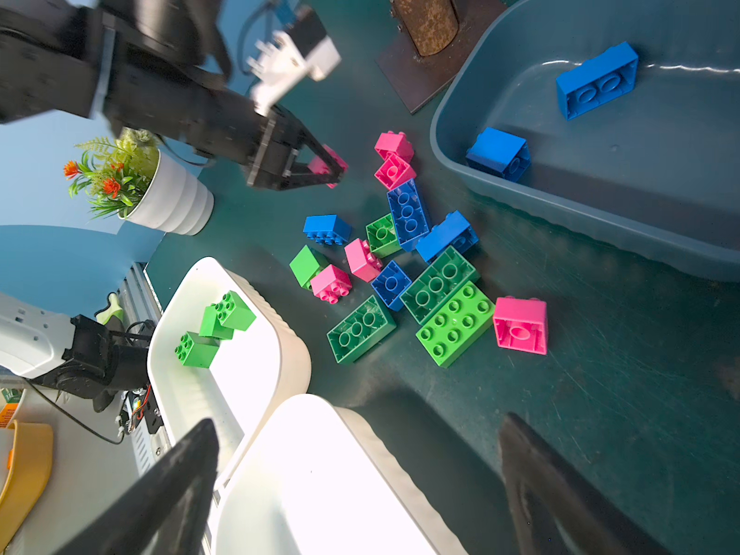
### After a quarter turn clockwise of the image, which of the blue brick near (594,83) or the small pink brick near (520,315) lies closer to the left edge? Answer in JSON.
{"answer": "the small pink brick"}

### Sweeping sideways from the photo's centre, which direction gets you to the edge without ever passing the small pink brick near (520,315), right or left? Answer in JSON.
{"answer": "left"}

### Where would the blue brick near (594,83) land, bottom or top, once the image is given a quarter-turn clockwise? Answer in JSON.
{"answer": "bottom"}

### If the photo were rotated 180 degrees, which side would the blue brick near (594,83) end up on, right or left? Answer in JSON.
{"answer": "left"}

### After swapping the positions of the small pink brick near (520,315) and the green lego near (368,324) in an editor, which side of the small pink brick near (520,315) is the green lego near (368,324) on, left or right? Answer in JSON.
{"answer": "right"}

